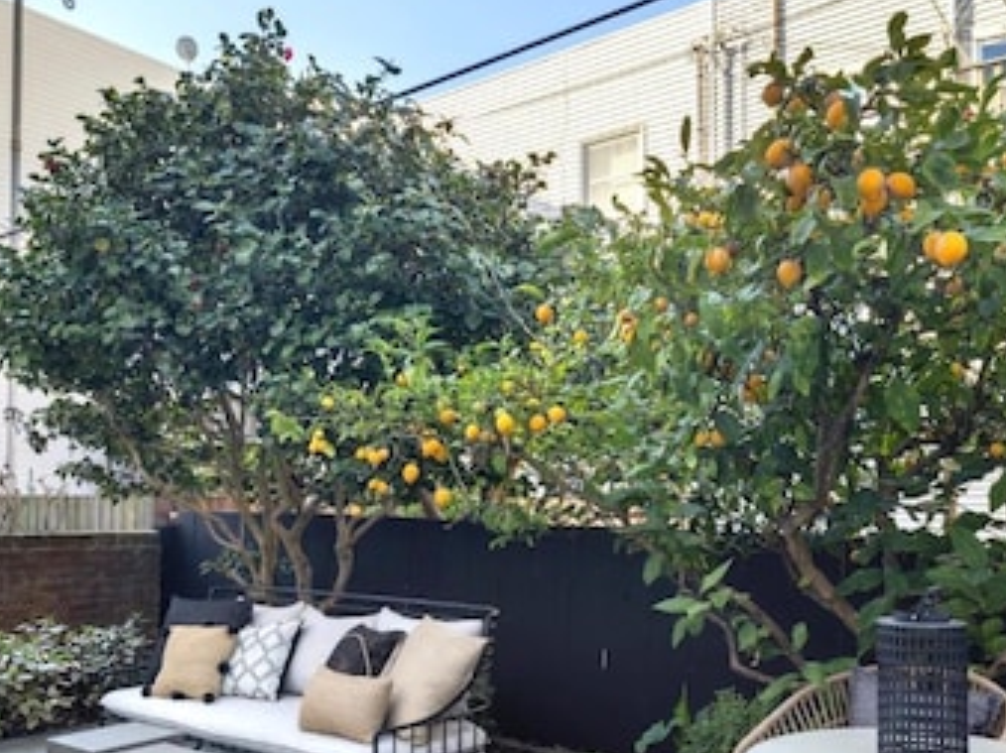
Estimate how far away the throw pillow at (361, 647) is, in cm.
443.4
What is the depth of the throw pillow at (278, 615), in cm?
508.2
